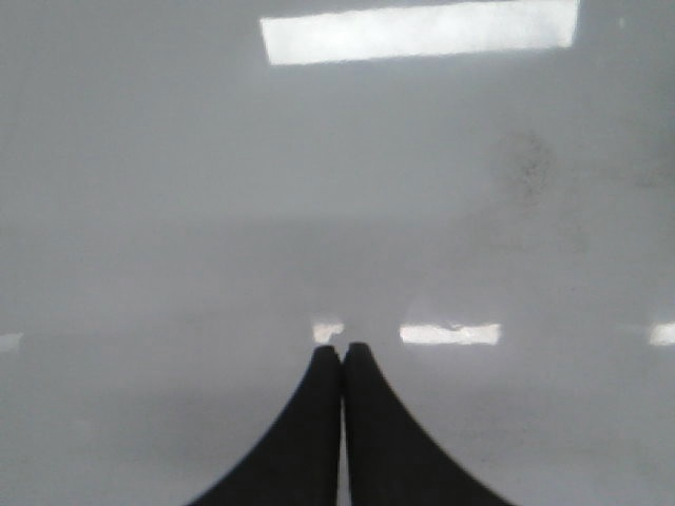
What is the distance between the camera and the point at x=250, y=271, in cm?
21.2 centimetres

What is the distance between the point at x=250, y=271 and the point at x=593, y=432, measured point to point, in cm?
14.6 centimetres

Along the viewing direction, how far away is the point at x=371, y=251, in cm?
20.9 centimetres

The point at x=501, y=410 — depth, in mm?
200 millimetres

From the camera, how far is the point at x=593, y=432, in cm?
19.7 centimetres

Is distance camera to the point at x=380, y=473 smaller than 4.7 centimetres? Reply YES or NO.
NO

